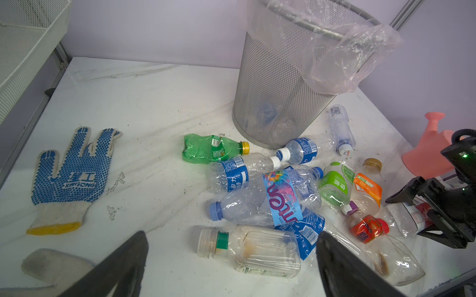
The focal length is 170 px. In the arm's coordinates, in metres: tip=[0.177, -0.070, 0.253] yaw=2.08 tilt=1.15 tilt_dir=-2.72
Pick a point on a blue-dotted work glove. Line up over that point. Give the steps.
Blue-dotted work glove: pixel (67, 190)
Spot straight below the gripper: (204, 273)
Offset right in the picture ~ -0.258 m
Offset up in the picture ~ 0.114 m
Picture right, in the arm's axes = (cos(yaw), sin(yaw)) = (cos(2.08), sin(2.08)) = (-0.487, 0.873)
Picture up, in the arm's axes = (-sin(yaw), cos(yaw)) = (-0.873, -0.487)
Move = offset right * picture right + offset up * picture up = -0.258 * (-0.487, 0.873) + 0.114 * (-0.873, -0.487) = (0.026, -0.281) m
Goal = tip + move = (0.177, -0.070) + (0.026, -0.281) = (0.203, -0.351) m
Length of the move = sqrt(0.026**2 + (-0.281)**2) = 0.282 m
Lined up before moving (within 0.02 m)? 0.282 >= 0.02, so no
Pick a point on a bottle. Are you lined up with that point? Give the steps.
Bottle: pixel (260, 251)
Spot straight below the gripper: (204, 273)
Offset right in the picture ~ 0.084 m
Offset up in the picture ~ 0.024 m
Picture right, in the arm's axes = (cos(yaw), sin(yaw)) = (cos(2.08), sin(2.08)) = (-0.487, 0.873)
Picture up, in the arm's axes = (-sin(yaw), cos(yaw)) = (-0.873, -0.487)
Move = offset right * picture right + offset up * picture up = 0.084 * (-0.487, 0.873) + 0.024 * (-0.873, -0.487) = (-0.062, 0.062) m
Goal = tip + move = (0.177, -0.070) + (-0.062, 0.062) = (0.115, -0.008) m
Length of the move = sqrt((-0.062)**2 + 0.062**2) = 0.088 m
Lined up (within 0.02 m)? 0.088 >= 0.02, so no
